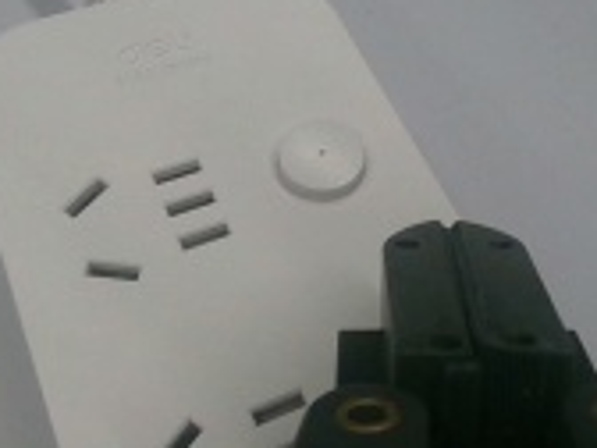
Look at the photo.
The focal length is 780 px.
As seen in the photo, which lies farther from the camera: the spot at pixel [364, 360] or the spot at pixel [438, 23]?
spot at pixel [438, 23]

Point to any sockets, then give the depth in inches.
[143, 222], 4.7 inches

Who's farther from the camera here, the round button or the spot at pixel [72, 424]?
round button

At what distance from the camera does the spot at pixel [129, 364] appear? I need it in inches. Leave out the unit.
4.3

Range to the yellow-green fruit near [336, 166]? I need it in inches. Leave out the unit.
Yellow-green fruit not found.

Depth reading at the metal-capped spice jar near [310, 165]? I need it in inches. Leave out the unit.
No metal-capped spice jar in view.

